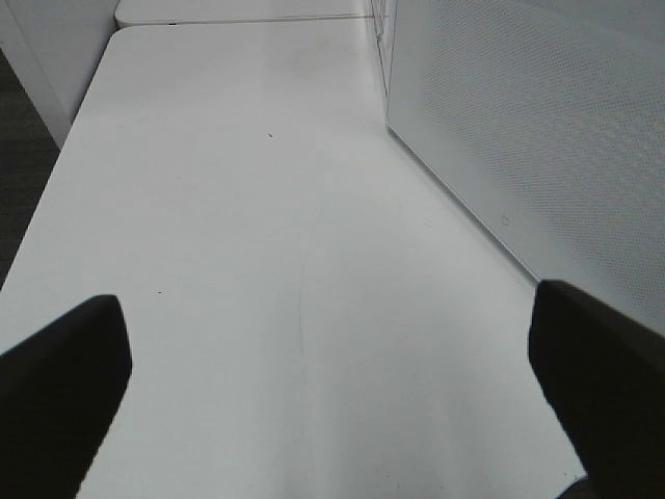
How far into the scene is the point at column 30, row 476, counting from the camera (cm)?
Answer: 8.2
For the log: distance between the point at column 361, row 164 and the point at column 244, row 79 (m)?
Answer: 0.201
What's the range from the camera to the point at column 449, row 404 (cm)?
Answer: 34.7
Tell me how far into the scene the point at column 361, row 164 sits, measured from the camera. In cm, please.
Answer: 50.6
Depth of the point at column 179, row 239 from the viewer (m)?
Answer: 0.451
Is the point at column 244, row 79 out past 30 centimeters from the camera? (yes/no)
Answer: Yes
